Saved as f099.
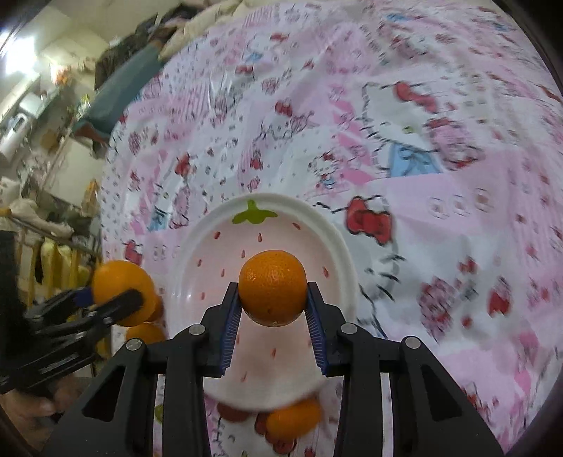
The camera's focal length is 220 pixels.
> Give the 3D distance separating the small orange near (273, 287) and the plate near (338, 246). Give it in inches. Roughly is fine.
3 inches
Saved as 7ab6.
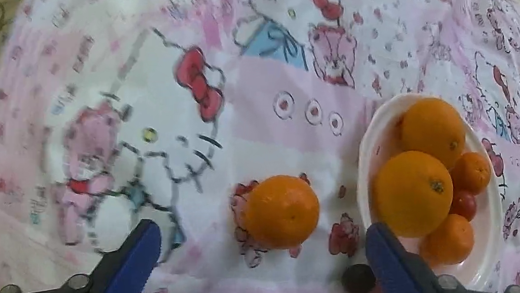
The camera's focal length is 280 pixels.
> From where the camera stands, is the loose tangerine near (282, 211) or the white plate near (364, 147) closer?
The loose tangerine
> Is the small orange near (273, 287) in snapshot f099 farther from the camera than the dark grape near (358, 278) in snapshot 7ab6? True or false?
False
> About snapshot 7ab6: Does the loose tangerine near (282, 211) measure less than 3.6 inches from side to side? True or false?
True
